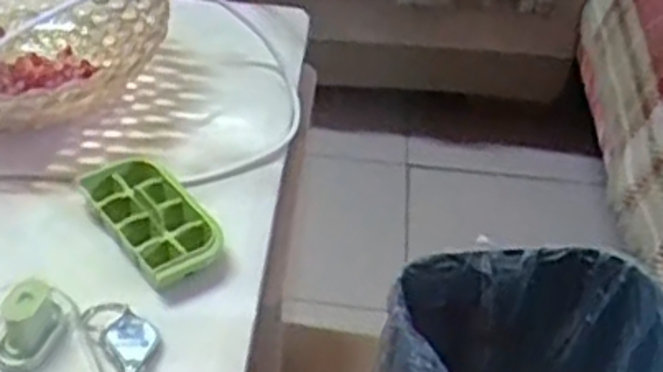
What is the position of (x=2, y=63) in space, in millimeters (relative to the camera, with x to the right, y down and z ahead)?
(-257, -96, 698)

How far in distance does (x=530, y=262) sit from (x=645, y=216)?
16.9 centimetres

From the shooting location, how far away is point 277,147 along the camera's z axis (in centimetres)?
69.6

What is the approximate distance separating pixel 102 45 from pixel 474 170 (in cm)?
84.7

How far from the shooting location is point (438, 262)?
80.9cm

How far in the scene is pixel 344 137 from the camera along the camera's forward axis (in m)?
1.429

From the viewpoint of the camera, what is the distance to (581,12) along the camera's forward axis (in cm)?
127.3

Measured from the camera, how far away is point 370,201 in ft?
4.909

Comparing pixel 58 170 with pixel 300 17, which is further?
pixel 300 17

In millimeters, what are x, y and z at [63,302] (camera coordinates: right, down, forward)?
(-159, 69, 529)

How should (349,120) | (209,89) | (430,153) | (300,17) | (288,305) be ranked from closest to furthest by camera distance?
(209,89), (300,17), (288,305), (430,153), (349,120)

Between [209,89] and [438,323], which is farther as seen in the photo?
[438,323]

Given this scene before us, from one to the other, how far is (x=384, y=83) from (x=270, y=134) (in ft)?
2.875

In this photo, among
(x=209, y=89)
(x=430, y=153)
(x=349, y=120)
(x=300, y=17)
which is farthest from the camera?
(x=349, y=120)

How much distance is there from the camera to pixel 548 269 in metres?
0.835

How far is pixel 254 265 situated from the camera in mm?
593

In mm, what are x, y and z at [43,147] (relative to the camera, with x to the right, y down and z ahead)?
(-214, -29, 667)

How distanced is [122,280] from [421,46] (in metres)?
0.895

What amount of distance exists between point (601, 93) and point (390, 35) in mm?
365

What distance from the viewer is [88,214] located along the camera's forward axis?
1.995ft

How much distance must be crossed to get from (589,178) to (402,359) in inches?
33.43

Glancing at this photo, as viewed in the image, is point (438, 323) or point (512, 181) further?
point (512, 181)

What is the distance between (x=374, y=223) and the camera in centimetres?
152.2
